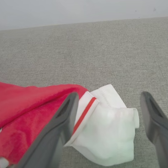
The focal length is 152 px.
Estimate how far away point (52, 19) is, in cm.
56.7
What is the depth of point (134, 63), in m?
0.252
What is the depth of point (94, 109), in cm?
16.4
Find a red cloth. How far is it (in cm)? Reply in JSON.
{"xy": [16, 135], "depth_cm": 13.3}
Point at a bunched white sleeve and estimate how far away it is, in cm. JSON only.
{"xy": [109, 135], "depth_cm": 15.0}
